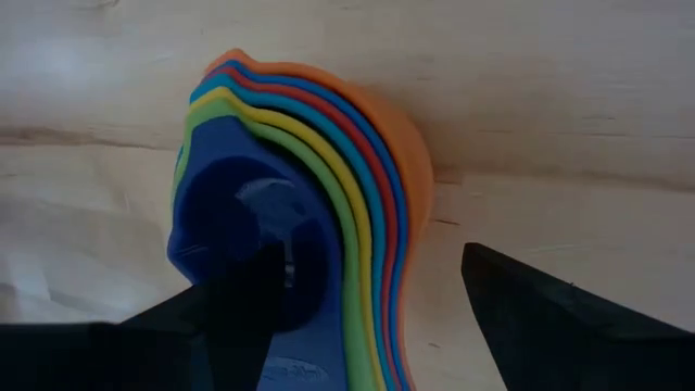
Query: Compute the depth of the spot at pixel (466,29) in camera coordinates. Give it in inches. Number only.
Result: 4.9
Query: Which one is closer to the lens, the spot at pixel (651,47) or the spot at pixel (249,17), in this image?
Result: spot at pixel (651,47)
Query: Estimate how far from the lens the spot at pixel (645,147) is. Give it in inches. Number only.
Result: 4.4
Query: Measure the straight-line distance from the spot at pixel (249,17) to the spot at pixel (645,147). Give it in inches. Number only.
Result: 6.4
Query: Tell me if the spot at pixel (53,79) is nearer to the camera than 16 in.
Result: Yes.
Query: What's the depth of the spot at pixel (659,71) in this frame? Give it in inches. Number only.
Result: 4.1
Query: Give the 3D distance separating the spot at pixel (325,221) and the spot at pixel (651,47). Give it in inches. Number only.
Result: 4.4
